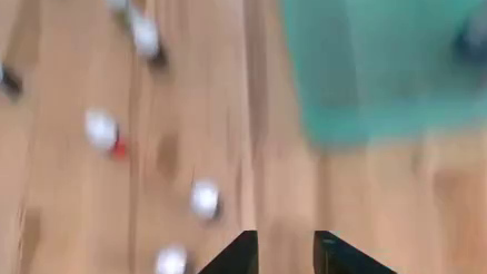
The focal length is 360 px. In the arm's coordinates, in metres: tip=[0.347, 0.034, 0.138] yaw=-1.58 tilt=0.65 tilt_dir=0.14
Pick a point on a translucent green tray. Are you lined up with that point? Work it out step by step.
Translucent green tray: at (386, 87)
Spot straight below the gripper: (295, 270)
Error right in the picture ≈ 0.075 m
Error up in the picture ≈ 0.139 m
Picture right, in the arm's axes = (cos(yaw), sin(yaw)) = (cos(-1.58), sin(-1.58)) = (-0.009, -1.000)
Picture up, in the arm's axes = (-sin(yaw), cos(yaw)) = (1.000, -0.009)
Move = error right × picture right + error up × picture up = 0.075 × (-0.009, -1.000) + 0.139 × (1.000, -0.009) = (0.138, -0.076) m
Target = tip + move = (0.347, 0.034) + (0.138, -0.076) = (0.485, -0.042) m
Distance to move = √(0.138² + (-0.076)²) = 0.158 m
Lined up (within 0.02 m)? 0.158 ≥ 0.02, so no
